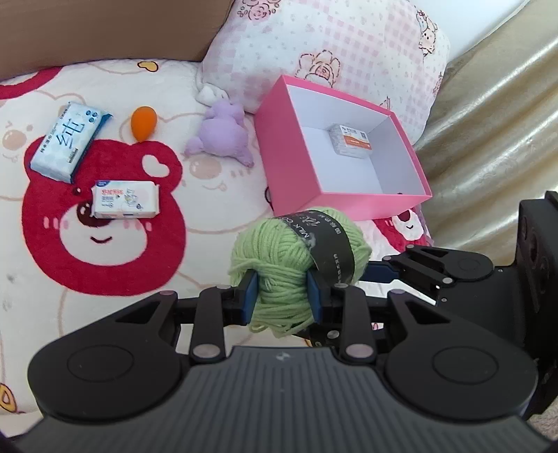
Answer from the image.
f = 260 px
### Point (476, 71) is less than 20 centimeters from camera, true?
no

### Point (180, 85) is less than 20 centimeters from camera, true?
no

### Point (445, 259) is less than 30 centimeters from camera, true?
yes

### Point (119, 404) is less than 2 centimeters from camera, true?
no

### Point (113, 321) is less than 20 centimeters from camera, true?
yes

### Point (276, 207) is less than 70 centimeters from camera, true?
yes

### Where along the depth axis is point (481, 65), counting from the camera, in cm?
Maybe 58.7 centimeters.

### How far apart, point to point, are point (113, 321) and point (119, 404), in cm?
Around 3.2 centimeters, point to point.

